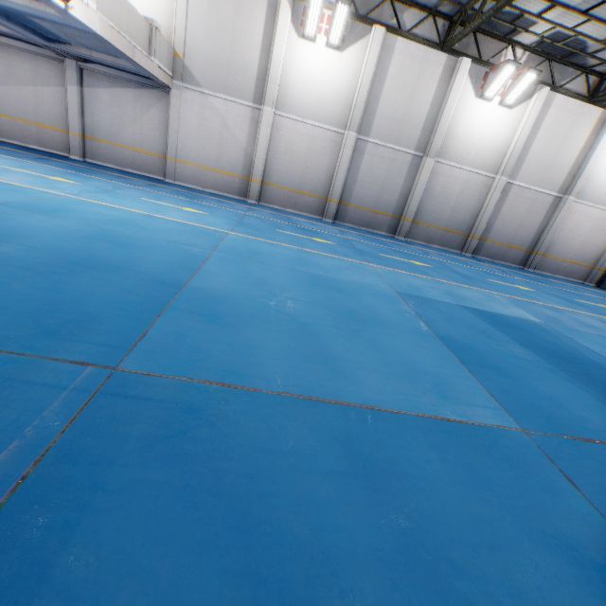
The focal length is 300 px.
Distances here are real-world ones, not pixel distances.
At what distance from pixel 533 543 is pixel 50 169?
14248mm

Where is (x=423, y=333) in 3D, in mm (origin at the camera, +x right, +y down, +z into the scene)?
(1956, 499, 4910)

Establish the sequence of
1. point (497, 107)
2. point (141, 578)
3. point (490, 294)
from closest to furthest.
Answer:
point (141, 578)
point (490, 294)
point (497, 107)

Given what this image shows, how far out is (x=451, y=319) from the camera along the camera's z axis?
5914mm

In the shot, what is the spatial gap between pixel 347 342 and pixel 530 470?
216 centimetres

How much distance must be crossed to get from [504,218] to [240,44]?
15.1m

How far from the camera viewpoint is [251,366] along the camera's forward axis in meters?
3.03

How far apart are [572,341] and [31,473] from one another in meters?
8.82

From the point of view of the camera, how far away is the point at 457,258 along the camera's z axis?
1448cm

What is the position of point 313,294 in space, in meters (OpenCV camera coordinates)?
(0.19, -0.14, 5.31)

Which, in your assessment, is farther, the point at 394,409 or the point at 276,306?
the point at 276,306

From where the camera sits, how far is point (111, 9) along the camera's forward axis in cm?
832

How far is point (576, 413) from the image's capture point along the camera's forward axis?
3.76 m

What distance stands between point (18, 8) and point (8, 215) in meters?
6.22

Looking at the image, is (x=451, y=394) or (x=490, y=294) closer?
(x=451, y=394)

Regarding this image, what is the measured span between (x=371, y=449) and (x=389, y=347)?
191 cm

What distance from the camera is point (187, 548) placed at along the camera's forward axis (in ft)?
5.05

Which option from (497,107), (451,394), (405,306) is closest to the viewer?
(451,394)

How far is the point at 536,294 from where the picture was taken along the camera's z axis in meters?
10.9

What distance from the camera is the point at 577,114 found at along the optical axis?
1436 centimetres

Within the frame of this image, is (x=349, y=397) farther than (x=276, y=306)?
No

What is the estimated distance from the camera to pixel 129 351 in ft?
9.16

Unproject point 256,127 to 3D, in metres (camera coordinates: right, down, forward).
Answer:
(-2.13, -7.98, 13.76)
